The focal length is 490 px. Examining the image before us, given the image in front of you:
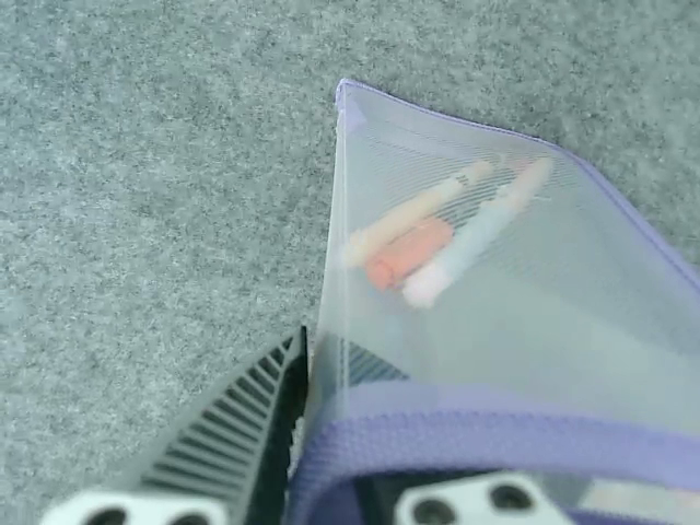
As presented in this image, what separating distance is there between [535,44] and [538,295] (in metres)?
0.138

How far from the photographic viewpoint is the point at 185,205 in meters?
0.254

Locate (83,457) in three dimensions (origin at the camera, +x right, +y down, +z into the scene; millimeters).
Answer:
(-135, 99, 252)

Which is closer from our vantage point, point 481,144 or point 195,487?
point 195,487

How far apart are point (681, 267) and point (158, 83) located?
0.295 m

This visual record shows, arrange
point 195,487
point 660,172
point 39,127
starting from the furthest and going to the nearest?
point 660,172 → point 39,127 → point 195,487

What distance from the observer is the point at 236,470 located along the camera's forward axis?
0.080 metres

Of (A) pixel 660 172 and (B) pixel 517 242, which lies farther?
(A) pixel 660 172

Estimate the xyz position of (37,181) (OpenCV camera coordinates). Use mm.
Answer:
(-154, -41, 246)

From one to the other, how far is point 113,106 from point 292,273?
0.122m

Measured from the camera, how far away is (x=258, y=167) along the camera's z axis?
0.256m

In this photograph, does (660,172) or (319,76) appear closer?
(319,76)

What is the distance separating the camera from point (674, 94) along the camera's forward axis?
0.912ft

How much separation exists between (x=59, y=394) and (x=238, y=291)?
4.05 inches

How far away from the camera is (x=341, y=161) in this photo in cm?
25.6

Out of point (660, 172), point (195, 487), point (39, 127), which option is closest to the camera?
point (195, 487)

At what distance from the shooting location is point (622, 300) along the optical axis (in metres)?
0.251

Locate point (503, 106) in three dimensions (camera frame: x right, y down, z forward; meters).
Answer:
(0.084, -0.085, 0.268)

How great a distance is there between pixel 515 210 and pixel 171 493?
21.7 cm

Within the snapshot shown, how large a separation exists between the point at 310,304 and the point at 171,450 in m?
0.177

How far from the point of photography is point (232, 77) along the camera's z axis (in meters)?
0.253

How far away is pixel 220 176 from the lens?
0.255 metres

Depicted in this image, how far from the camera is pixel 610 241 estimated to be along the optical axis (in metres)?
0.260
